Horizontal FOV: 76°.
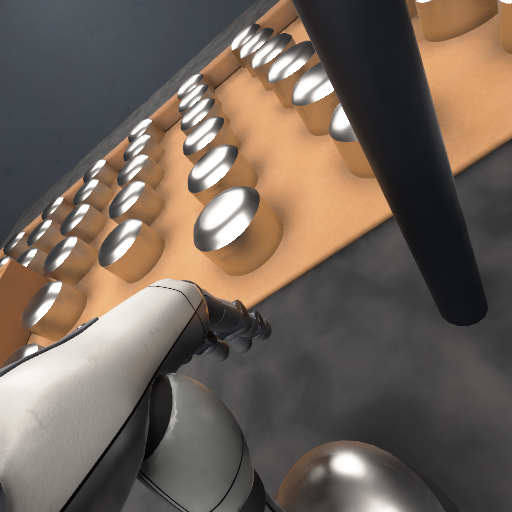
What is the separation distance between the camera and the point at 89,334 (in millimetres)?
93

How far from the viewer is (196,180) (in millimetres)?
423

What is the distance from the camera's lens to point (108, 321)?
10.0 centimetres

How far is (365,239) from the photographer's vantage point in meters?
0.29

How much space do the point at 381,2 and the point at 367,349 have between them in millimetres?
205

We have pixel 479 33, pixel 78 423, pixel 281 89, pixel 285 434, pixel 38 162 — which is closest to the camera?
pixel 78 423

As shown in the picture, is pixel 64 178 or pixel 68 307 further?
pixel 64 178

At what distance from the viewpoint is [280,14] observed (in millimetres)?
787

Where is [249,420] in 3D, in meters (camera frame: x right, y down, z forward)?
(-0.005, 0.129, 0.255)

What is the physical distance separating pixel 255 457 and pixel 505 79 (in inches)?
15.12

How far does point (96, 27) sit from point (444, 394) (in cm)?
195.0

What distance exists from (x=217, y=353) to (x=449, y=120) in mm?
295

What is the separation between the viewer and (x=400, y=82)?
0.10 meters

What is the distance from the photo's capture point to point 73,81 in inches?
64.02

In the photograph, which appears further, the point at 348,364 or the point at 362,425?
the point at 348,364

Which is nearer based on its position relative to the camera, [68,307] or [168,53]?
[68,307]

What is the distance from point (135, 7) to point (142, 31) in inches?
3.64

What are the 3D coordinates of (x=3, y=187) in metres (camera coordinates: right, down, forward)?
(-1.446, -0.392, 1.864)

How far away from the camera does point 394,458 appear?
14.8 centimetres

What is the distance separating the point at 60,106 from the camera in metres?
1.68

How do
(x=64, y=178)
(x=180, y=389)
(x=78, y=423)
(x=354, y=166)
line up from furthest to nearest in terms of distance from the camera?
(x=64, y=178) → (x=354, y=166) → (x=180, y=389) → (x=78, y=423)

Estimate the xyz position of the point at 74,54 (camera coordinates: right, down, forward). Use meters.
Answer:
(-0.871, -0.966, 1.561)

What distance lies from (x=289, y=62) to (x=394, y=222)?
322 millimetres
